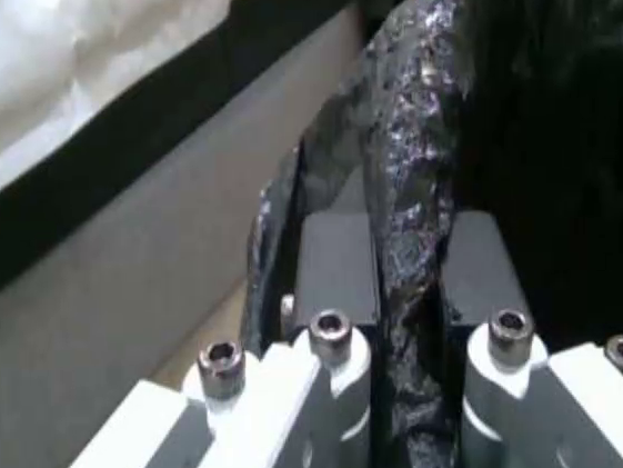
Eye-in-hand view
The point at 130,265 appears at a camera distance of 0.636 meters.
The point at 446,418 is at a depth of 0.094 meters.
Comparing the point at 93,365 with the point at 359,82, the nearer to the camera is the point at 359,82.
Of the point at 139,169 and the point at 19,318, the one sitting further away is the point at 139,169.
